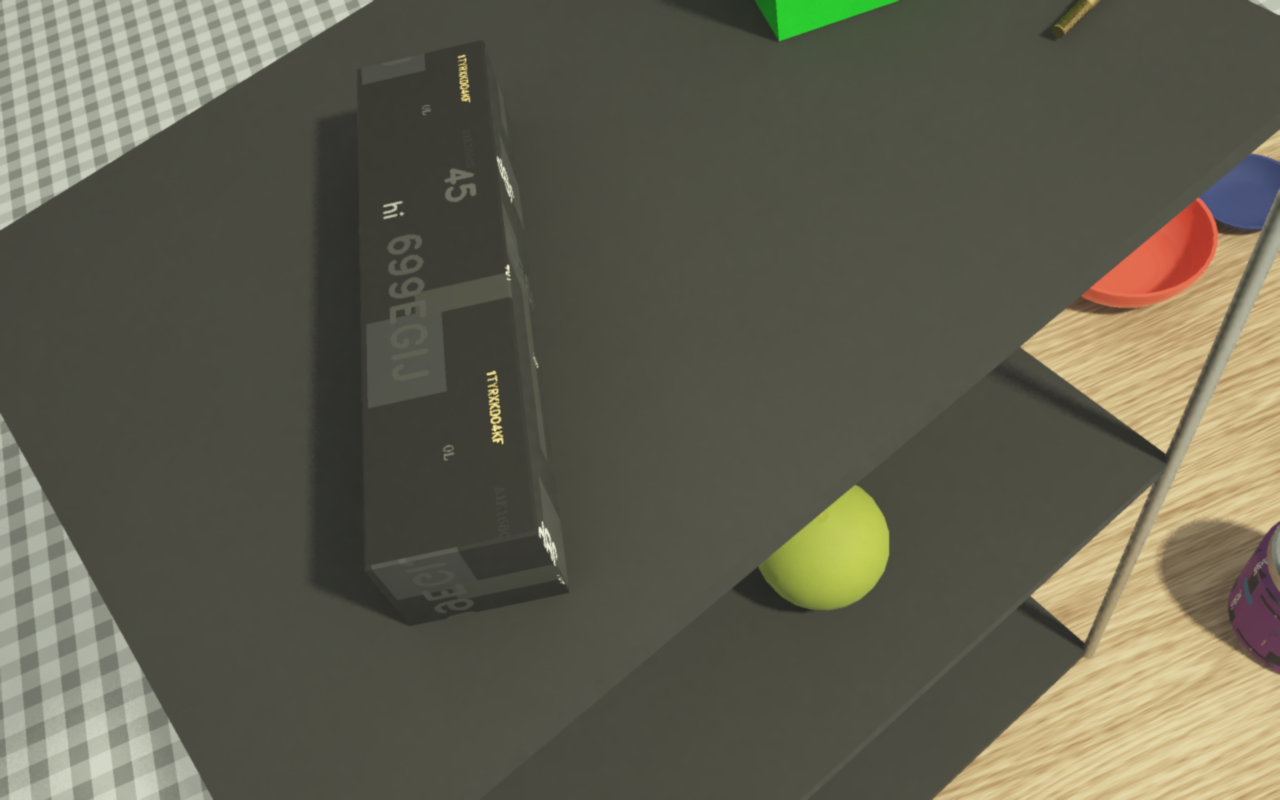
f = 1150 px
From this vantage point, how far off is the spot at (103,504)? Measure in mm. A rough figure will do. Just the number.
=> 345
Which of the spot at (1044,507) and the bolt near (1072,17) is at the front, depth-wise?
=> bolt near (1072,17)
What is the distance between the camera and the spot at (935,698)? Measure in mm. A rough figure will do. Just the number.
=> 786
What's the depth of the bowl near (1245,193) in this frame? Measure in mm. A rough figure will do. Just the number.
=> 982
